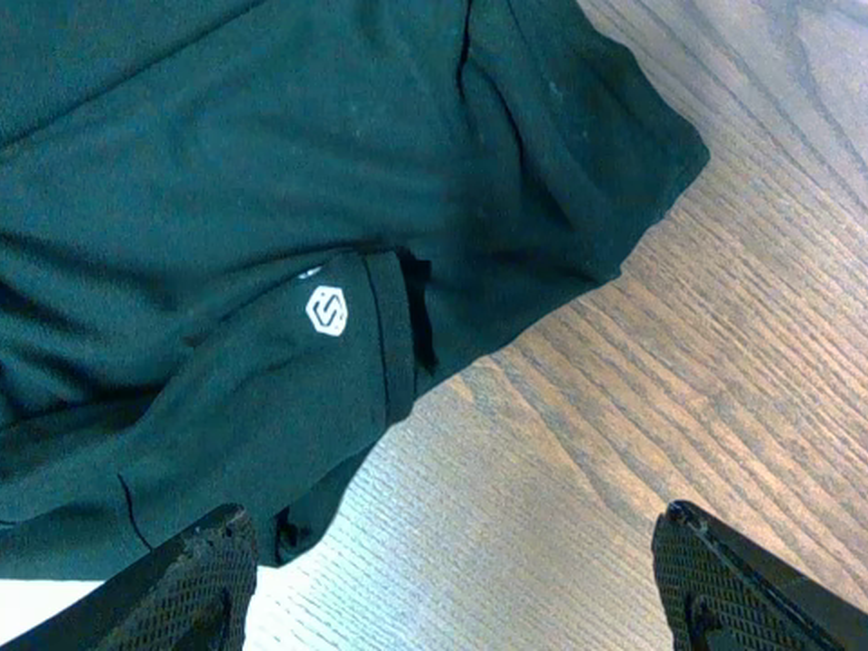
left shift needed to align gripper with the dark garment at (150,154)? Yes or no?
Yes
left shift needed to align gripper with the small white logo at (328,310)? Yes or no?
Yes
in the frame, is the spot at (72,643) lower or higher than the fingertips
Lower
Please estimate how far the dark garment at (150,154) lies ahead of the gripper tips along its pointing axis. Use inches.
7.3 in
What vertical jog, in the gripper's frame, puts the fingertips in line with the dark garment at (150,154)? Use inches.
1.1 in up
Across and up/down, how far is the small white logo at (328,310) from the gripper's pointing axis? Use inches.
2.0 in to the left; 0.9 in down
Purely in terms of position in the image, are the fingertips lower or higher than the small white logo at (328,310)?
Lower
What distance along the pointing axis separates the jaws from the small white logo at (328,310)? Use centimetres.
13.7 cm
